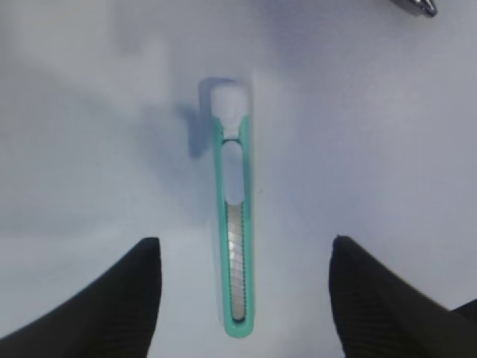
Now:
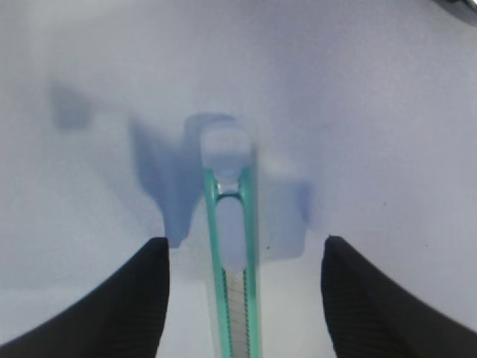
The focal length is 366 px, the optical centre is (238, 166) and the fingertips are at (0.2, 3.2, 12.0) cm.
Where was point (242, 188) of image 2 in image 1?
[242, 134]
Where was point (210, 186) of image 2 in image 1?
[217, 132]
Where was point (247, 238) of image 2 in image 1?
[245, 176]
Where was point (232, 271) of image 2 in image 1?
[233, 203]
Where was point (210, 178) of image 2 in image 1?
[217, 125]
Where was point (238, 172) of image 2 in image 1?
[239, 121]
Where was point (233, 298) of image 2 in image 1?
[233, 222]
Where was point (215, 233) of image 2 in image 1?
[220, 170]
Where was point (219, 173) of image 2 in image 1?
[224, 121]
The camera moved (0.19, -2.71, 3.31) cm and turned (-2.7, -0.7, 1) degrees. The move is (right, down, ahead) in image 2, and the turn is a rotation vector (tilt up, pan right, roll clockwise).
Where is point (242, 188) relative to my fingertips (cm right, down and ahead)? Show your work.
In image 1: (242, 134)
Lens distortion: small
With the camera's turn undone = (242, 134) rotated by (2.7, 0.7, -1) degrees = (246, 116)
Disparity in y = 116 - 188 = -72 px
Pixels from centre = 116 - 166 = -50 px
Depth = (focal length × move down - pixels from centre × move ahead) / disparity = (366 × (-2.71) - (-50) × 3.31) / (-72) = (-991.86 - (-165.5)) / (-72) = -826.36 / (-72) = 11.5 cm
Right of the camera = (x - centre x) × depth / focal length = (242 - 238) × 11.5 / 366 = 0.1 cm
Down from the camera = (y - centre y) × depth / focal length = (188 - 166) × 11.5 / 366 = 0.7 cm
From the fingertips = (right, down, depth) - fingertips = (0.1, 0.7, 11.5) - (0.2, 3.2, 12.0) = (-0.1, -2.5, -0.5) cm
Would the fingertips close on that exact spot? no
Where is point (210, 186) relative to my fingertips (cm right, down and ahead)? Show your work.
In image 1: (217, 132)
Lens distortion: small
With the camera's turn undone = (217, 132) rotated by (2.7, 0.7, -1) degrees = (221, 115)
Disparity in y = 115 - 186 = -71 px
Pixels from centre = 115 - 166 = -51 px
Depth = (focal length × move down - pixels from centre × move ahead) / disparity = (366 × (-2.71) - (-51) × 3.31) / (-71) = (-991.86 - (-168.81)) / (-71) = -823.05 / (-71) = 11.6 cm
Right of the camera = (x - centre x) × depth / focal length = (210 - 238) × 11.6 / 366 = -0.9 cm
Down from the camera = (y - centre y) × depth / focal length = (186 - 166) × 11.6 / 366 = 0.6 cm
From the fingertips = (right, down, depth) - fingertips = (-0.9, 0.6, 11.6) - (0.2, 3.2, 12.0) = (-1.1, -2.6, -0.4) cm
Would the fingertips close on that exact spot? no
